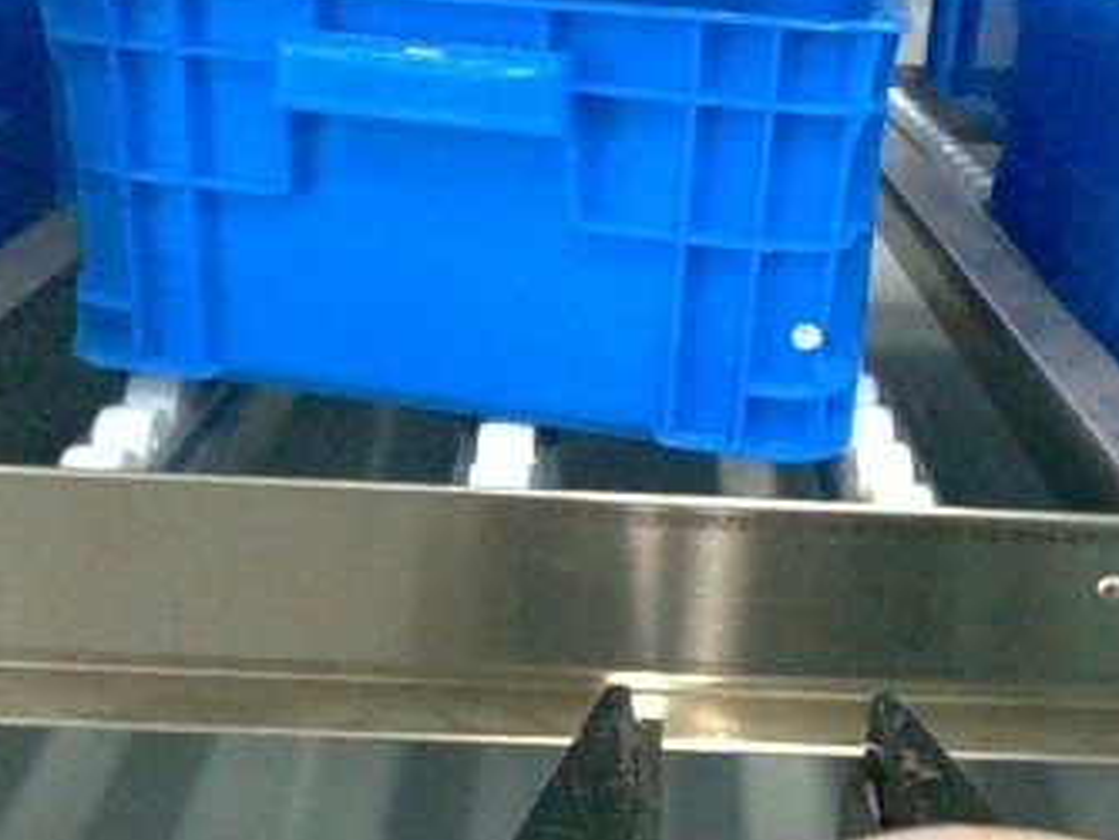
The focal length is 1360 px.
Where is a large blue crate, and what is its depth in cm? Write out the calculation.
Location: (468, 162)
Edge pixels: (71, 113), (872, 207)
Apparent span = √((872 − 71)² + (207 − 113)²) = 806 px
True span ≈ 29.2 cm
Depth = focal length × true span / apparent span = 1360 × 29.2 / 806 = 49.3 cm
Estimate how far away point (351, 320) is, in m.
0.507
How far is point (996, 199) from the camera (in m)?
0.853
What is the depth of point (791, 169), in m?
0.455
